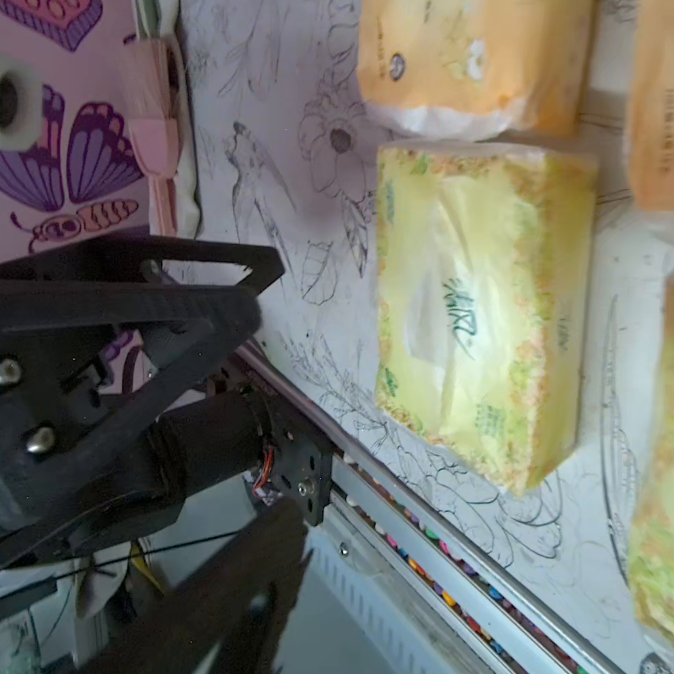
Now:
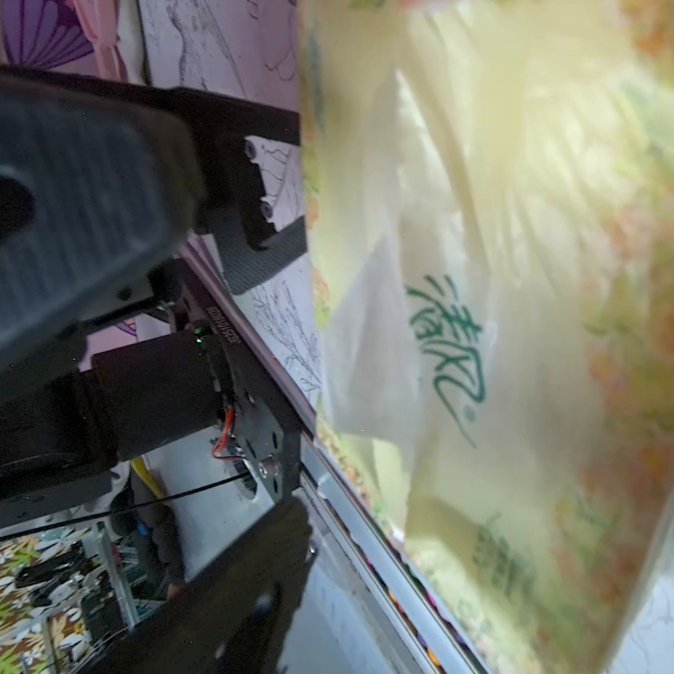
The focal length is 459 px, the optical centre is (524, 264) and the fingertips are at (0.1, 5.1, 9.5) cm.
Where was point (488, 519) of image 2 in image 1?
[481, 398]
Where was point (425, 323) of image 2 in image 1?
[449, 299]
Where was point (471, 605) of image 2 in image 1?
[476, 451]
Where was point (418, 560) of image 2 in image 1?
[447, 442]
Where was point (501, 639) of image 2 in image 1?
[492, 460]
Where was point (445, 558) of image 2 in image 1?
[461, 431]
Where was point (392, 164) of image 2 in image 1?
[434, 235]
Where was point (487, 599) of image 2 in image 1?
[483, 444]
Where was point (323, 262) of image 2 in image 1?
[386, 292]
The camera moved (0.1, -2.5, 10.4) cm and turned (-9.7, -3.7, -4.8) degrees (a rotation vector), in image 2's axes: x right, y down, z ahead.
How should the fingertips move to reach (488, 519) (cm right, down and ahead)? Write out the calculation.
Same point in image 1: (481, 398)
Lens distortion: small
Corrected for the turn = (481, 398) rotated by (9.7, 3.7, 4.8) degrees = (504, 314)
Shift in y = 314 - 519 = -205 px
Pixels from centre = 314 - 264 = 50 px
Depth = (focal length · move down - pixels from centre · move ahead) / shift = (459 · (-2.5) - 50 · 10.4) / (-205) = (-1147.5 - 520) / (-205) = -1667.5 / (-205) = 8.1 cm
Right of the camera ≈ -0.6 cm
Down from the camera ≈ 4.2 cm
From the fingertips = (right, down, depth) - fingertips = (-0.6, 4.2, 8.1) - (0.1, 5.1, 9.5) = (-0.7, -0.9, -1.4) cm
If I closed now, would that point be between the fingertips? maybe
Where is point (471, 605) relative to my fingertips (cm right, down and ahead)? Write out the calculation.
Same point in image 1: (476, 451)
Lens distortion: small
Corrected for the turn = (476, 451) rotated by (9.7, 3.7, 4.8) degrees = (496, 362)
Shift in y = 362 - 605 = -243 px
Pixels from centre = 362 - 264 = 98 px
Depth = (focal length · move down - pixels from centre · move ahead) / shift = (459 · (-2.5) - 98 · 10.4) / (-243) = (-1147.5 - 1019.2) / (-243) = -2166.7 / (-243) = 8.9 cm
Right of the camera ≈ -1.0 cm
Down from the camera ≈ 6.2 cm
From the fingertips = (right, down, depth) - fingertips = (-1.0, 6.2, 8.9) - (0.1, 5.1, 9.5) = (-1.1, 1.1, -0.6) cm
If I closed now, would that point be between the fingertips? yes
